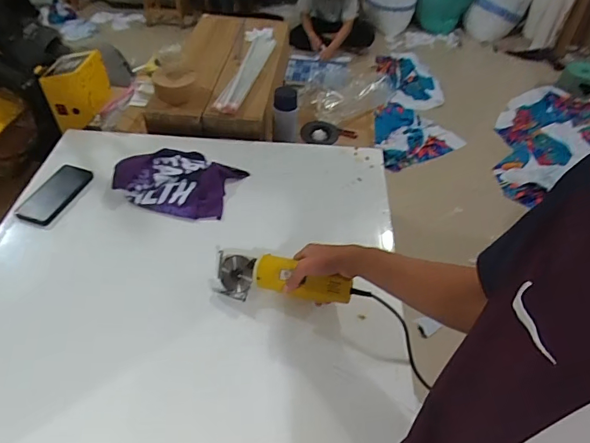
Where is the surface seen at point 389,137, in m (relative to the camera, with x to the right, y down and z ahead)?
(0.473, -0.420, 2.149)

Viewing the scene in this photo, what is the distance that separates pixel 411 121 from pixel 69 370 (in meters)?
1.984

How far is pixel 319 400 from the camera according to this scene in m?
0.665

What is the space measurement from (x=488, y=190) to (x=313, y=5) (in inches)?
53.80

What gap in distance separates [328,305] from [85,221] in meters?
0.518

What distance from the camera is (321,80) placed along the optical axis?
1.337 metres

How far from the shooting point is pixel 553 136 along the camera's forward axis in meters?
2.248

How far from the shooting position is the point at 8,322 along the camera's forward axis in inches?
27.62

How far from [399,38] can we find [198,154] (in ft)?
6.853

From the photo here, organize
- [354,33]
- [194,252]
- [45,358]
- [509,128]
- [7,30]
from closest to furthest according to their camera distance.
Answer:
[45,358] → [194,252] → [7,30] → [509,128] → [354,33]

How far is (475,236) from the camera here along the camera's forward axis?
1870 millimetres

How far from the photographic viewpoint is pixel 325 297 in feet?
2.339

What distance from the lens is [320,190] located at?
1006mm

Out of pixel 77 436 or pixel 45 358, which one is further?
pixel 45 358

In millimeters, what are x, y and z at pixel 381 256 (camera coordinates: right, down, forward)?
(127, 52, 632)

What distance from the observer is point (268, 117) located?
3.472 feet

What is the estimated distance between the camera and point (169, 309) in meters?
0.747

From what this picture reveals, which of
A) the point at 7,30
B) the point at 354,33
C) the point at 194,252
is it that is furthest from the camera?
the point at 354,33

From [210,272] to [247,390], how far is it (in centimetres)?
23.6

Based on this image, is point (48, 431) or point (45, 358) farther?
point (45, 358)

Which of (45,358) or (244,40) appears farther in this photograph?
(244,40)

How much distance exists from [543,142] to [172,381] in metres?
2.239

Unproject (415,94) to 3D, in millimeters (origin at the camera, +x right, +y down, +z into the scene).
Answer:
(669, -705, 2389)
